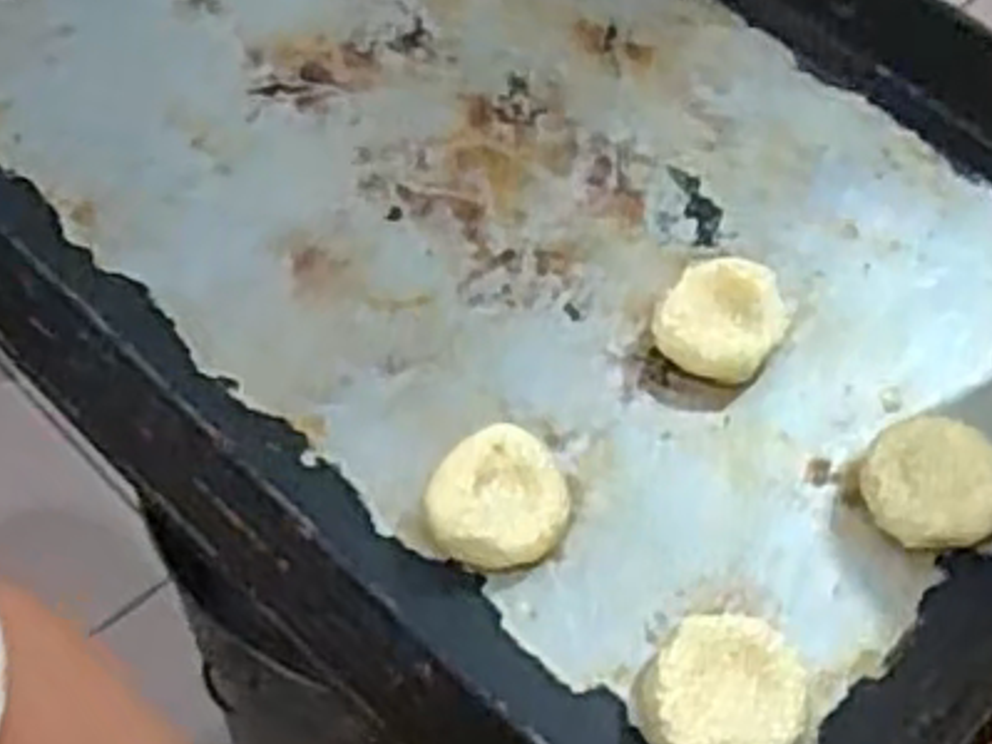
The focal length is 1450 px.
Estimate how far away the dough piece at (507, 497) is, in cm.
53.6
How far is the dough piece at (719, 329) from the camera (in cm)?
59.6
